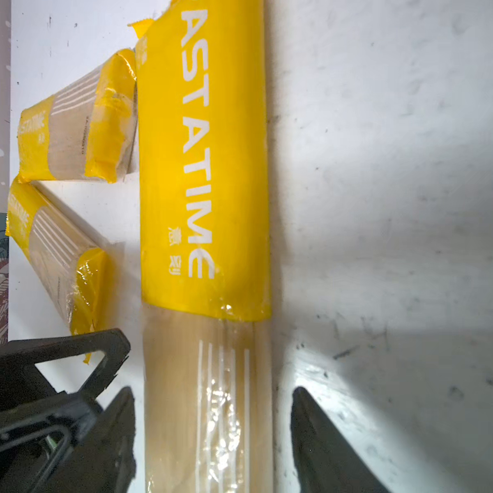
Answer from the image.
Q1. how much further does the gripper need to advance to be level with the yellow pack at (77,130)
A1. About 17 centimetres

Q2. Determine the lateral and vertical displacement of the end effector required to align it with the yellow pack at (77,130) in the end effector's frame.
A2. Left by 10 centimetres, then up by 6 centimetres

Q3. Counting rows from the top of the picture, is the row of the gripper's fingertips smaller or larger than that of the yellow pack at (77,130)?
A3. Larger

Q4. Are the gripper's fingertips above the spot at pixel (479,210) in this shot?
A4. No

